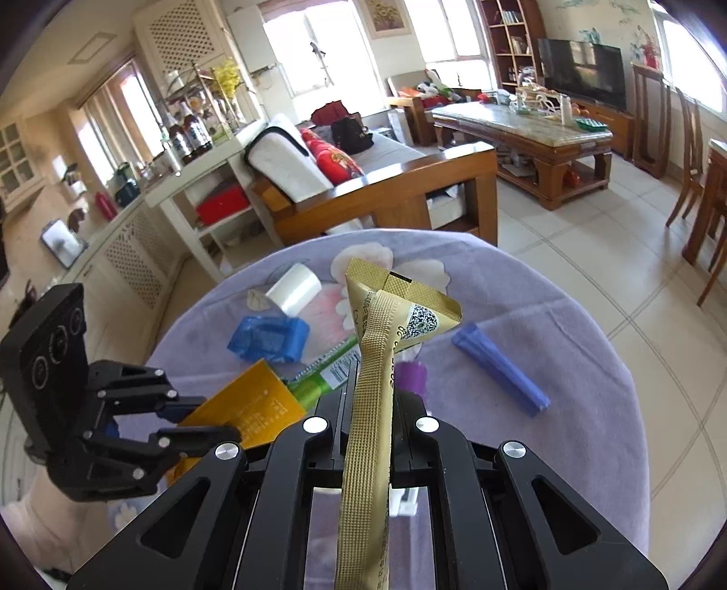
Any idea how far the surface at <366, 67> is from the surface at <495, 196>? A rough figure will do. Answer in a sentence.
That's roughly 2900 mm.
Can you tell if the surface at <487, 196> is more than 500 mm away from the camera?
Yes
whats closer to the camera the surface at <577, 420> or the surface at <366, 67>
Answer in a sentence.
I'd say the surface at <577, 420>.
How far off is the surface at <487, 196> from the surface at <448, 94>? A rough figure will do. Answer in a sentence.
My estimate is 2438 mm.
